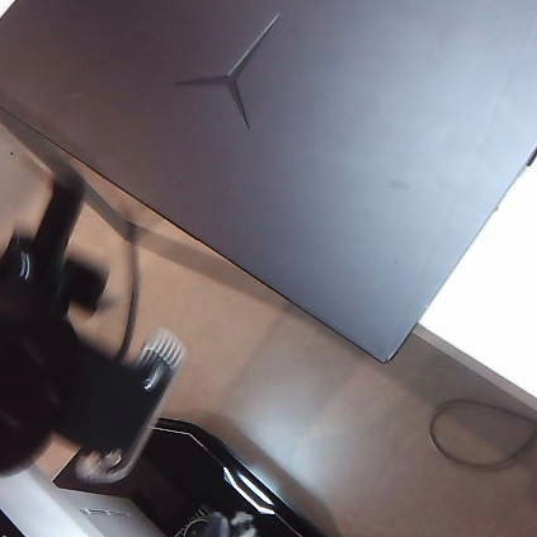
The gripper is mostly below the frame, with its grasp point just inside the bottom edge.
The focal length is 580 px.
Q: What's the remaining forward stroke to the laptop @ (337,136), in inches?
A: 10.8 in from the fingertips.
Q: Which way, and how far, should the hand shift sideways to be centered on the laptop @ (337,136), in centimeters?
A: For the laptop @ (337,136): 3.6 cm to the right.
